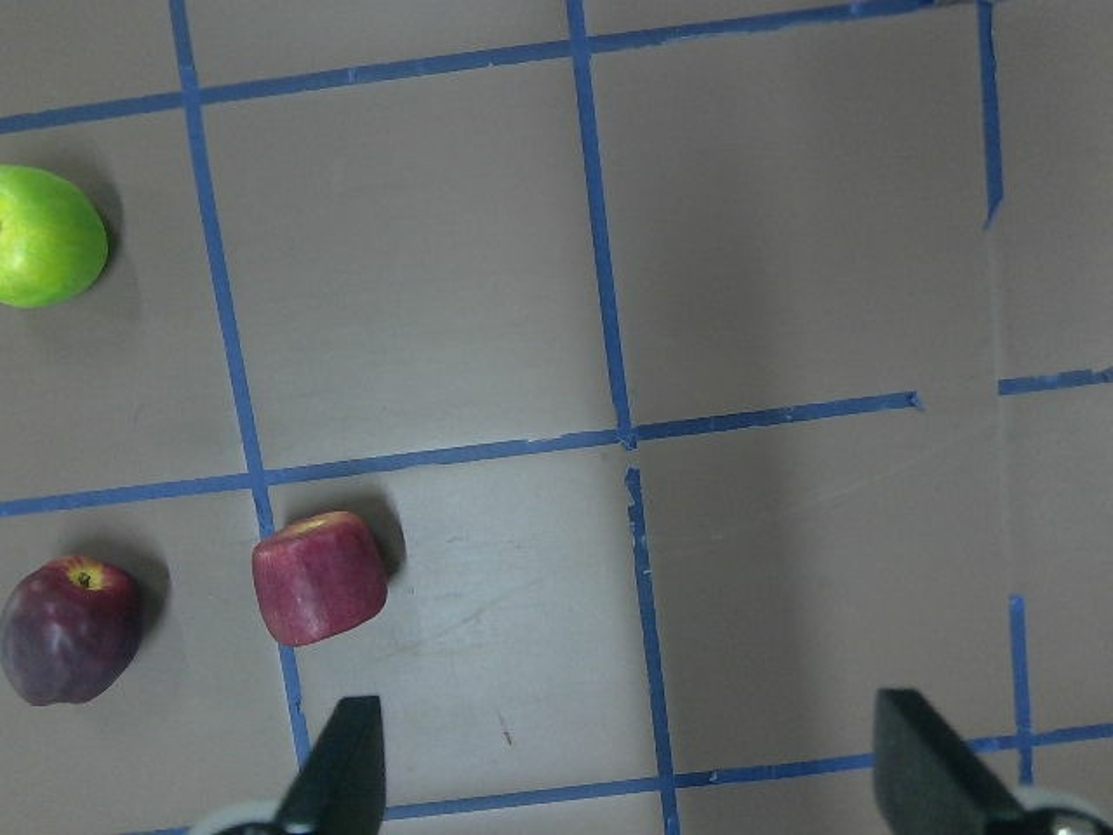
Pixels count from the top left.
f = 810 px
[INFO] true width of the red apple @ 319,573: 72 mm
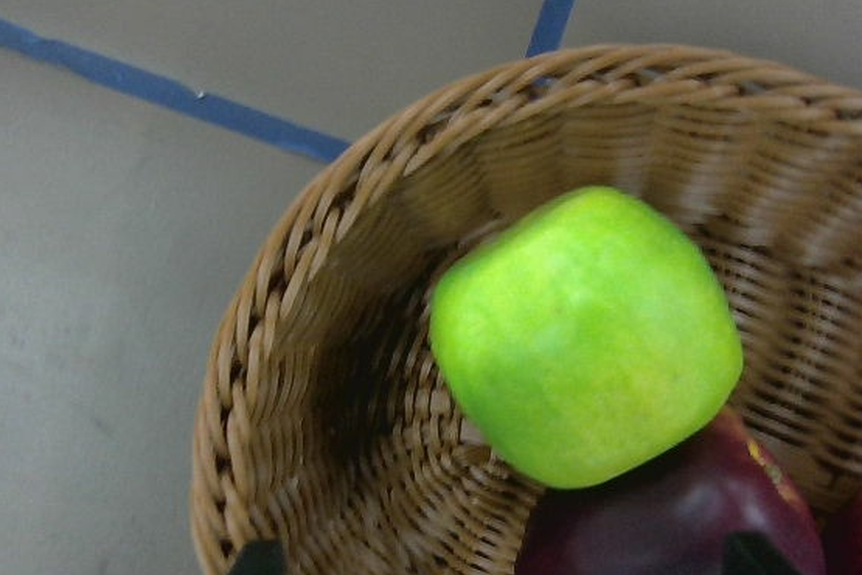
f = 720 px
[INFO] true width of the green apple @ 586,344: 76 mm
